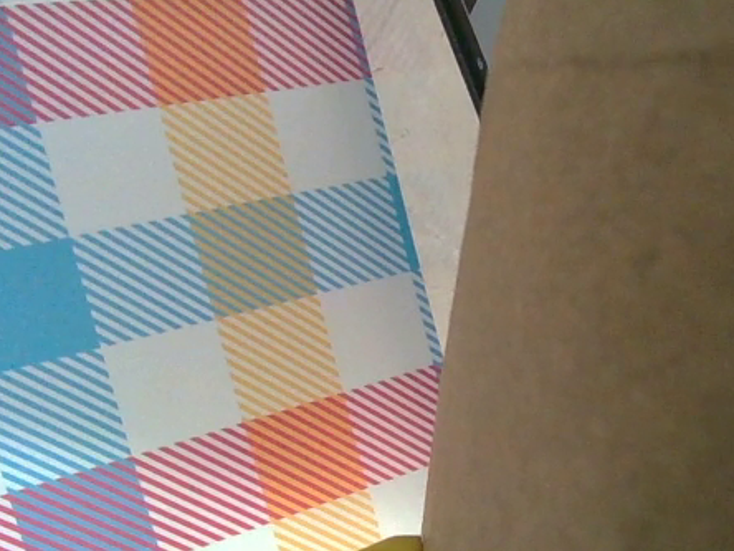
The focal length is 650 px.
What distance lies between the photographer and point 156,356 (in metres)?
0.522

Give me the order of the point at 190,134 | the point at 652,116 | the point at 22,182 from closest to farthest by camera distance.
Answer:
the point at 652,116 < the point at 22,182 < the point at 190,134

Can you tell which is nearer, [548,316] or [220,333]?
[548,316]

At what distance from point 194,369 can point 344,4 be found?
34.1 centimetres

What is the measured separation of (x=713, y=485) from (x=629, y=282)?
1.7 cm

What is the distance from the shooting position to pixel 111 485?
0.504 metres

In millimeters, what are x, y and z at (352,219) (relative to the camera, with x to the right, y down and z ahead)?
(-11, -48, 576)

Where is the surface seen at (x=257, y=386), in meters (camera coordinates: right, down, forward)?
(-0.090, 0.092, 0.541)

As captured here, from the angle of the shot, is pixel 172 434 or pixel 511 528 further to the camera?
pixel 172 434

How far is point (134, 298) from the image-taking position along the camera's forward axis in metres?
0.522

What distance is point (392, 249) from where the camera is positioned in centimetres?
58.3

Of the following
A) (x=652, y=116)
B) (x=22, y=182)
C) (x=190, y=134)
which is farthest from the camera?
(x=190, y=134)

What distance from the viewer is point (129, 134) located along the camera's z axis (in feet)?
1.746

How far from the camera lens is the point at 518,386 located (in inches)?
2.40

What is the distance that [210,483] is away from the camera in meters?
0.523

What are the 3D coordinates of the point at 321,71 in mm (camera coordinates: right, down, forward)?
(-38, -175, 580)

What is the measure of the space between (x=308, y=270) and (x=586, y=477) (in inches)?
20.20

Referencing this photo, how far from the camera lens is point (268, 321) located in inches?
21.58

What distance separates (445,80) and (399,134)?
0.312 feet

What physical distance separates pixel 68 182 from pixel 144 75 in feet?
0.341

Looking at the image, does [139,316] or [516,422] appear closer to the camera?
[516,422]

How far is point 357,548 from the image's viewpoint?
0.550 meters

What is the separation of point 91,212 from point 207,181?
9.0cm
